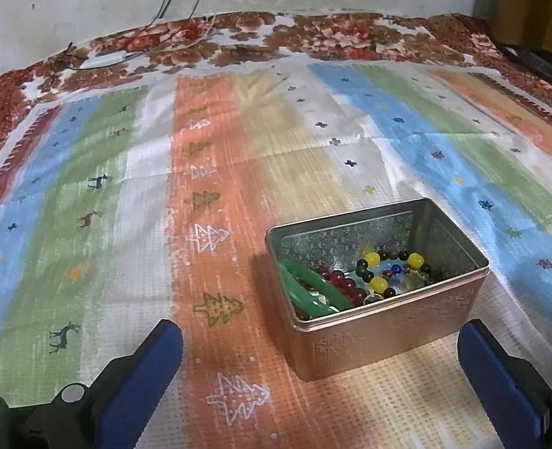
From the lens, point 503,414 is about 65 millimetres away.
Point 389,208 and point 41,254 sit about 368 millimetres from each other.
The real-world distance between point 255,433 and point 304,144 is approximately 381 millimetres.
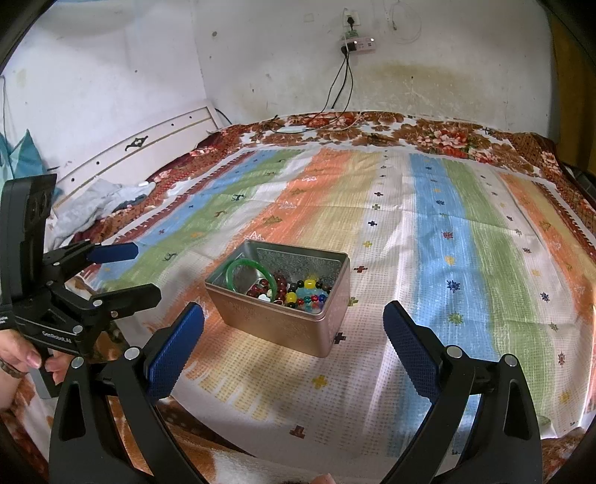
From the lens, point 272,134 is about 1055 millimetres away.
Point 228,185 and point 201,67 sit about 1175 millimetres from each other.
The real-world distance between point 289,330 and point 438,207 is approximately 395 millimetres.
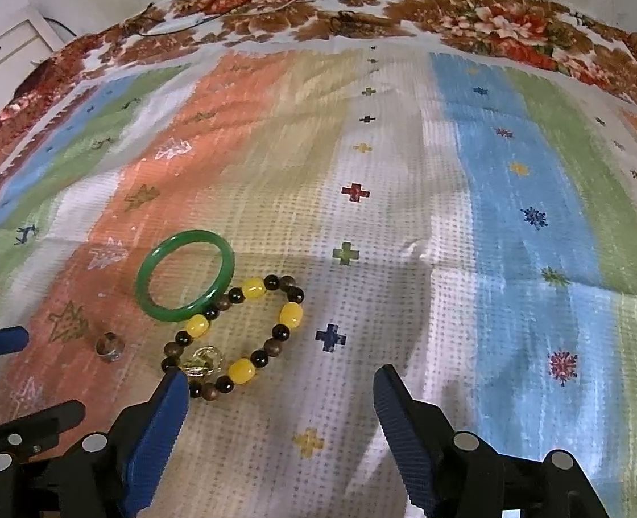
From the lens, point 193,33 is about 624 millimetres away.
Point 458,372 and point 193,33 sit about 800 millimetres from each other.
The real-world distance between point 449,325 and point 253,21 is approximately 706 millimetres.
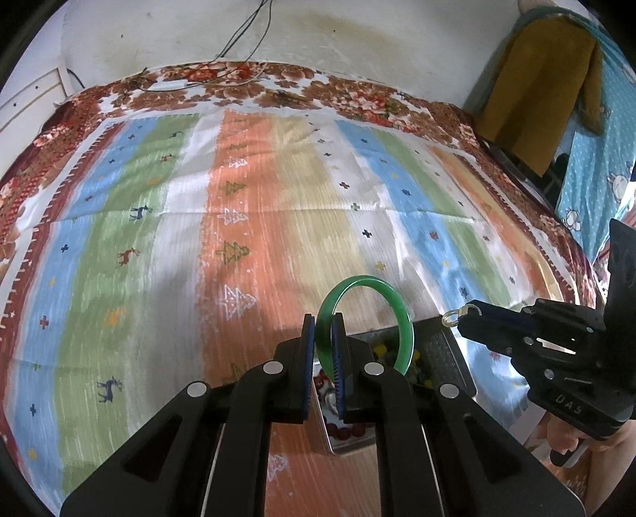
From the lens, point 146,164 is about 340 millimetres away.
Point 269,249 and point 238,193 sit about 120 millimetres from each other.
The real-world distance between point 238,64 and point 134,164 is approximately 677 millimetres.
